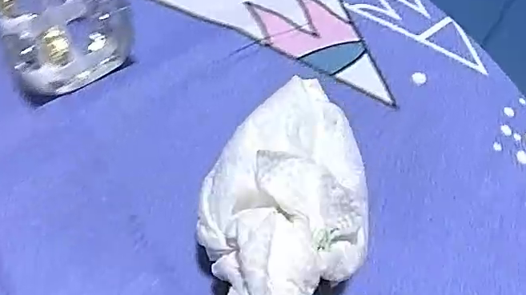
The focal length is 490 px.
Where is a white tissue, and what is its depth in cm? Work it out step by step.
Pixel: (284, 194)
Edges: (204, 179), (357, 268)
Size in the image = sqrt((357 - 204)**2 + (268 - 179)**2) = 177 px
Physical size ~ 4.5 cm
Distance from the camera = focal length * physical size / size in the image = 490 * 4.5 / 177 = 12.5 cm
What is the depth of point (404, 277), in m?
0.149
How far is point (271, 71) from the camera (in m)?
0.183
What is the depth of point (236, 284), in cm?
11.1
